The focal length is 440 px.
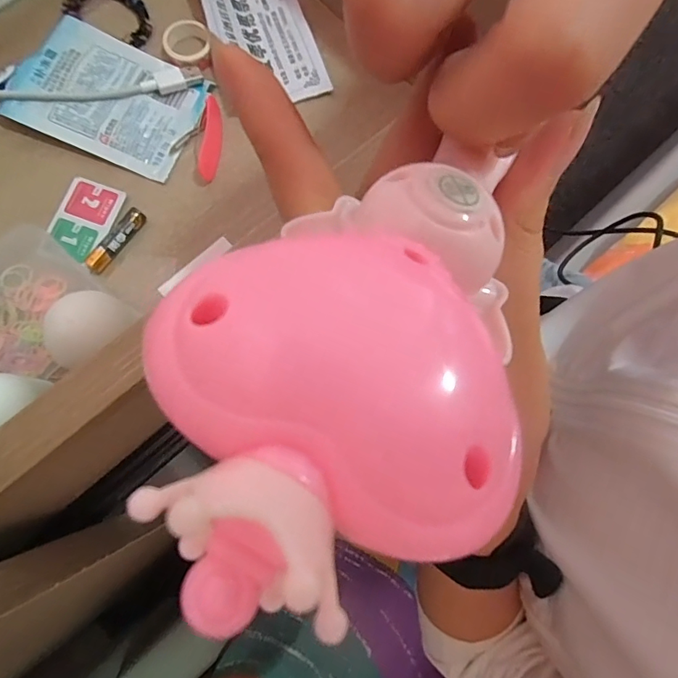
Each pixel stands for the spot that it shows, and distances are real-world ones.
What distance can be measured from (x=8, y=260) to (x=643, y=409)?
326 millimetres

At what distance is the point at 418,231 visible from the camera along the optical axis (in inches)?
2.78

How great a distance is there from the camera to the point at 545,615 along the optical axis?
0.199 meters

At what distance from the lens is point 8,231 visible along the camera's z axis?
0.256 m

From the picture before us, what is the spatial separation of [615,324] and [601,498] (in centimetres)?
10.2

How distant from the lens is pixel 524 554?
199 millimetres

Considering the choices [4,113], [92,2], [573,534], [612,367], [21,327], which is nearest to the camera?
[573,534]

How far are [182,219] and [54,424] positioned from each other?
0.155m

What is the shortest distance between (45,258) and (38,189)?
0.049 meters

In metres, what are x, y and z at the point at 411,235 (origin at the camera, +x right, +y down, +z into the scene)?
(0.012, -0.017, 0.071)

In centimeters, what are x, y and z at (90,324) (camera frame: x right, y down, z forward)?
(-10.0, -0.6, 17.7)

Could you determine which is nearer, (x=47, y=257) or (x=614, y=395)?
(x=614, y=395)

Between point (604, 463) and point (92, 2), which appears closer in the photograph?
point (604, 463)

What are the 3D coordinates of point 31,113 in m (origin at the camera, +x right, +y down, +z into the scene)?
(-0.182, -0.134, 0.261)

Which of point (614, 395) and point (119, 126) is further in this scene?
point (119, 126)

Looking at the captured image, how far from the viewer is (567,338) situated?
258 millimetres

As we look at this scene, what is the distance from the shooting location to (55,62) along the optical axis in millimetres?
267

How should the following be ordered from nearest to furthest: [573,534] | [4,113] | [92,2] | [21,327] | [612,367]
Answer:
[573,534], [612,367], [21,327], [4,113], [92,2]

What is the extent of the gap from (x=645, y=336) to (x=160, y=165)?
28.7cm

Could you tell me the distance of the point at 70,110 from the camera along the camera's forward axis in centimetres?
26.5

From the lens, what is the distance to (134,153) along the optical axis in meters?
0.270

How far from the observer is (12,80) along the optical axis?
10.34 inches

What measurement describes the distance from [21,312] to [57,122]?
117 millimetres
